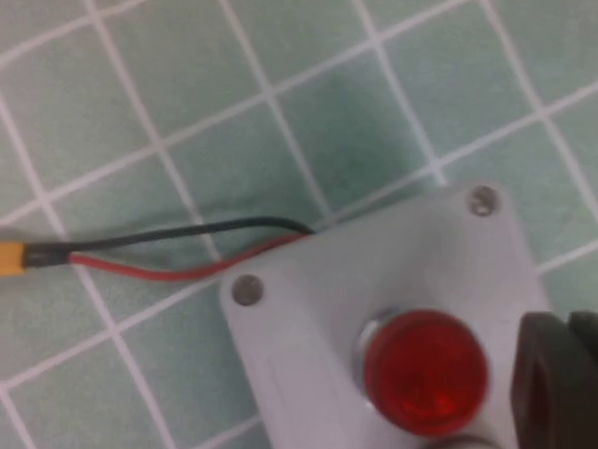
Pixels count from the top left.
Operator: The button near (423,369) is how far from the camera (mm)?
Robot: 127 millimeters.
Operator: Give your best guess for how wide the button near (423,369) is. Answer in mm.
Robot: 29 millimeters.
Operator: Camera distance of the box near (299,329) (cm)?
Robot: 14 centimeters.
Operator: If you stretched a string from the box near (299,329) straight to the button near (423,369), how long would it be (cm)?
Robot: 3 centimeters.
